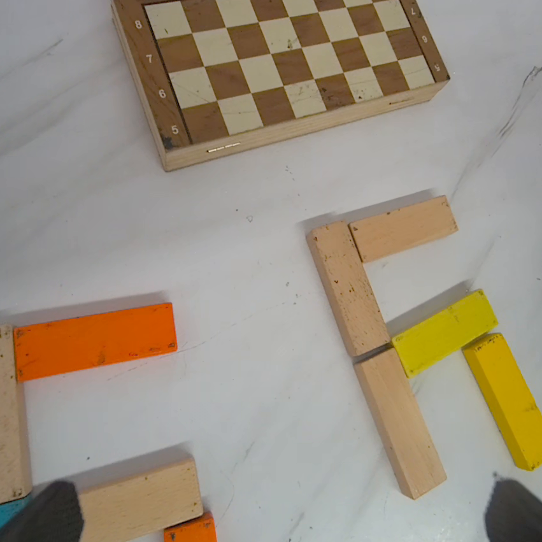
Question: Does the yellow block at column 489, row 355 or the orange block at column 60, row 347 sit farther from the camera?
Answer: The yellow block

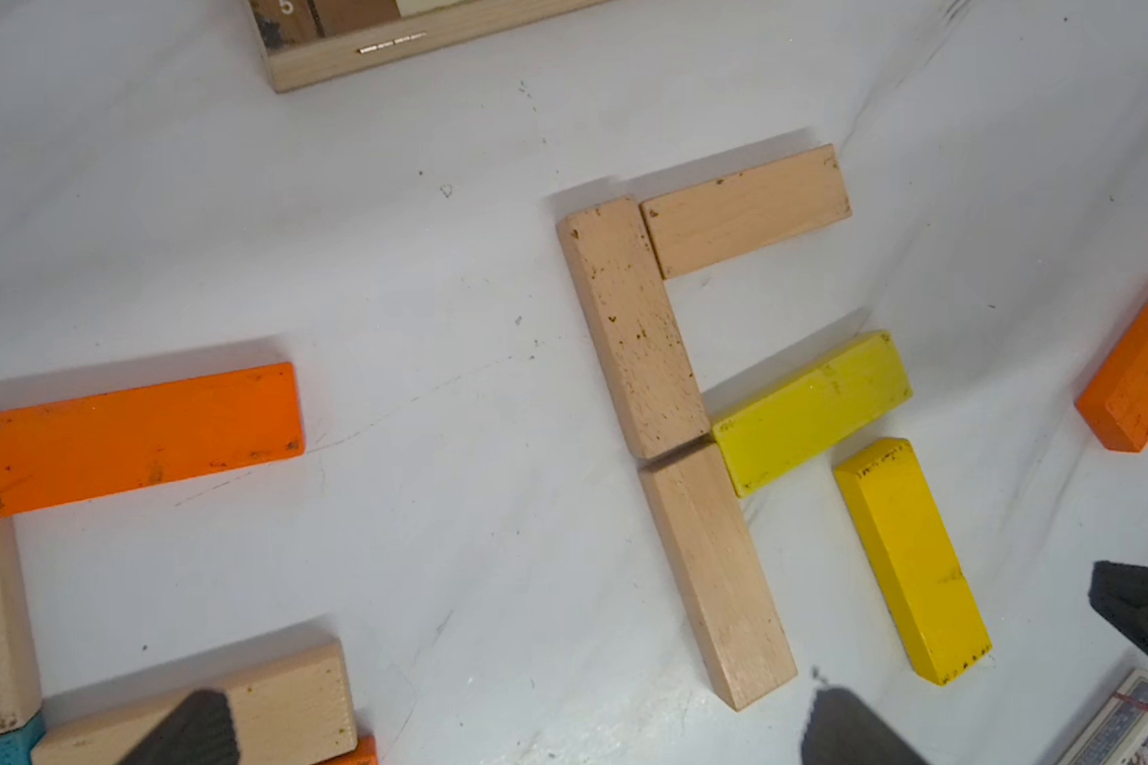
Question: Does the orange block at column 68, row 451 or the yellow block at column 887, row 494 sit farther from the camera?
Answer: The yellow block

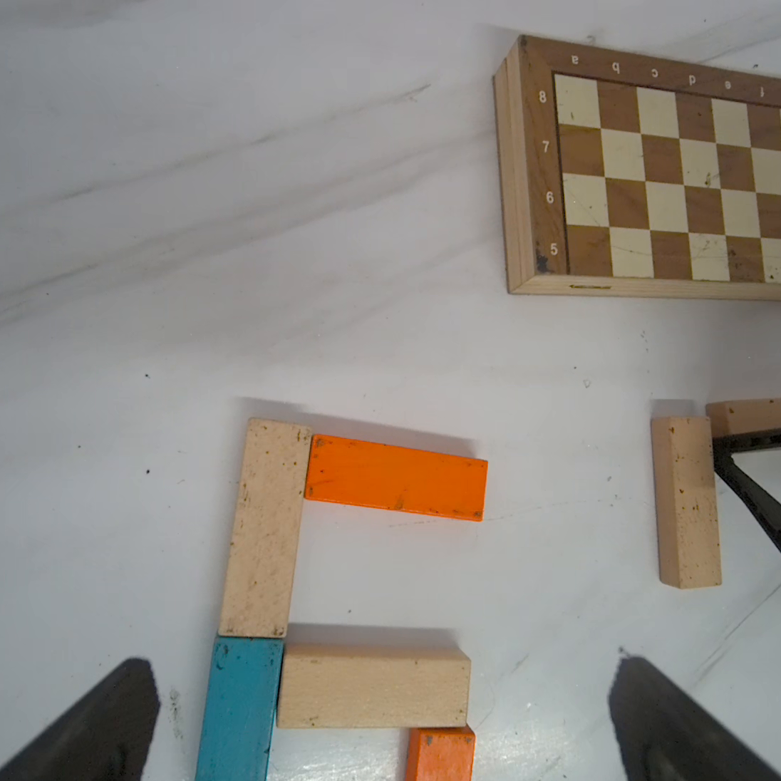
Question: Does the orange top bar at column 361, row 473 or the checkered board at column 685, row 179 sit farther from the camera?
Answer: The checkered board

